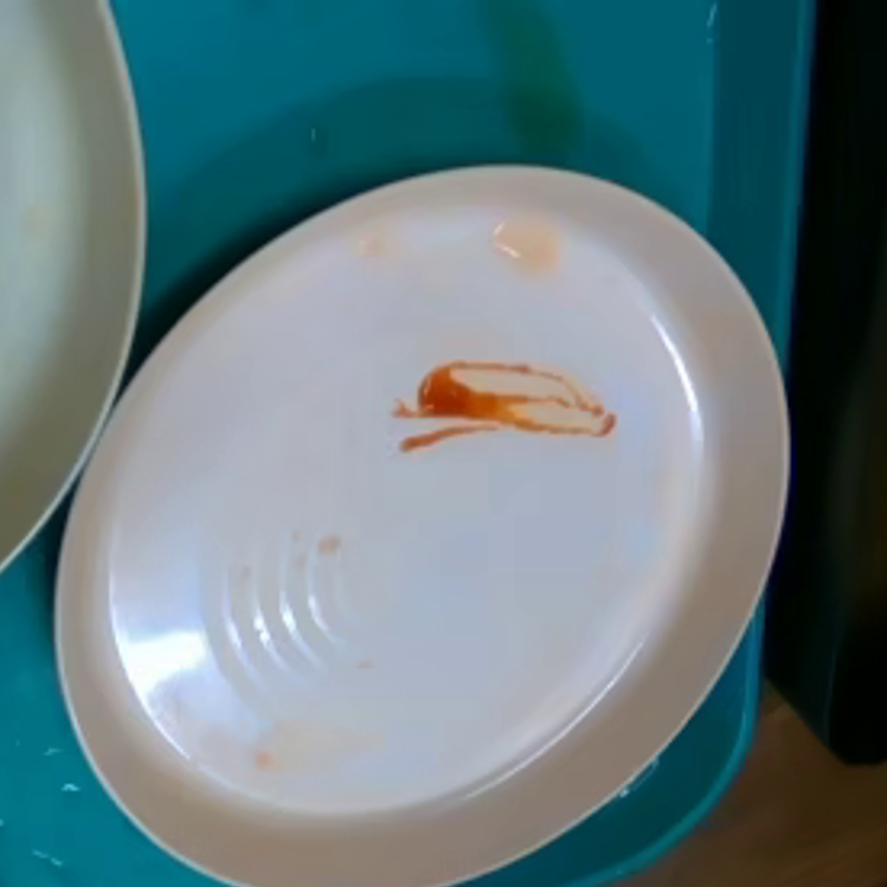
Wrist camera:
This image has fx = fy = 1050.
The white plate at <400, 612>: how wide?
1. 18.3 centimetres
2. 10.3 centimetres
1. 18.3 centimetres
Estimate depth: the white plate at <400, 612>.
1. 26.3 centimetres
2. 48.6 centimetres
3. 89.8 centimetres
1. 26.3 centimetres
